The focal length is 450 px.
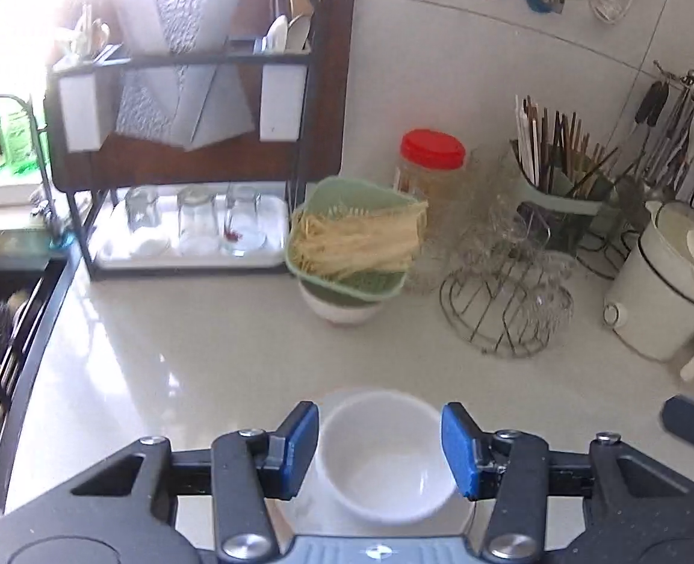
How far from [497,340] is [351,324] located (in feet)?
0.648

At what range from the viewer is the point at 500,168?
0.638 meters

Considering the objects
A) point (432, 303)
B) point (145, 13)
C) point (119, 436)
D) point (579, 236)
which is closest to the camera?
point (145, 13)

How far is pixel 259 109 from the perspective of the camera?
46.2 cm

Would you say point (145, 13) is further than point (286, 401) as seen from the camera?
No

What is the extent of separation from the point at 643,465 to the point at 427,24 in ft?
1.980

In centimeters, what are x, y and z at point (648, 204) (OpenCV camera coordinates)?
(46.2, -12.8, 57.6)

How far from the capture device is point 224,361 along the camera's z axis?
48.8 cm

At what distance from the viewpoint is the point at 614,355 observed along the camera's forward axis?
0.576m

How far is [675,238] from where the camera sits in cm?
51.7

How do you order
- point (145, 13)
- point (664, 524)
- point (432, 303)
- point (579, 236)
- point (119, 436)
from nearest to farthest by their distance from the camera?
point (664, 524) < point (145, 13) < point (119, 436) < point (432, 303) < point (579, 236)

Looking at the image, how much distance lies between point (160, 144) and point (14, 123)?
1.118ft

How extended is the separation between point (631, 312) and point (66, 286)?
811 mm

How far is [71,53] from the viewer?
0.356m

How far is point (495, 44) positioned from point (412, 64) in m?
0.126

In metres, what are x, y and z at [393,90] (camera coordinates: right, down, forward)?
(0.062, -0.272, 0.596)

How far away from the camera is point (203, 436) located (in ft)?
1.367

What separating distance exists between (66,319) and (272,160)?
33.6cm

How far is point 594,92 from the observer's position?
0.606m

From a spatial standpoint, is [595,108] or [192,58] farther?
[595,108]

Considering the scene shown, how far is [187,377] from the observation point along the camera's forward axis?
464 mm

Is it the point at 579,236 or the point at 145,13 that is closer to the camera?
the point at 145,13

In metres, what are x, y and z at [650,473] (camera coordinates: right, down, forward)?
(0.063, 0.040, 0.072)
